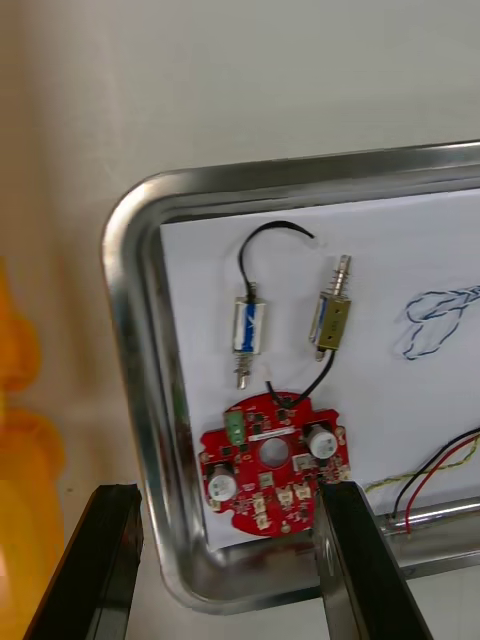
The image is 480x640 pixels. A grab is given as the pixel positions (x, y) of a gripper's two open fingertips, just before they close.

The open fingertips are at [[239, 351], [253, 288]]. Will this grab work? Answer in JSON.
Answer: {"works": false, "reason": "too_narrow"}

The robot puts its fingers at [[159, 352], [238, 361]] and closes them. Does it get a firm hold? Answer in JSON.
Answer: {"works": false, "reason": "finger_hits_object"}

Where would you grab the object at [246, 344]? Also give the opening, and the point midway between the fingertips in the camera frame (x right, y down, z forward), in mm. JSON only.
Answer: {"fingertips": [[212, 330], [277, 331]], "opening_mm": 38, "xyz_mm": [8, 12, 224]}

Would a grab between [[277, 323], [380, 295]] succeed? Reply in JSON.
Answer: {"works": true}

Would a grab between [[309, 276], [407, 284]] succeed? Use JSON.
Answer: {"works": false, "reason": "slips"}

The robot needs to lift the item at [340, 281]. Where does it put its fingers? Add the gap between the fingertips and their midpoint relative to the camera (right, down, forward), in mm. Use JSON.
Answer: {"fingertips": [[298, 312], [356, 321]], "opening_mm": 36, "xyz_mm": [56, 4, 229]}

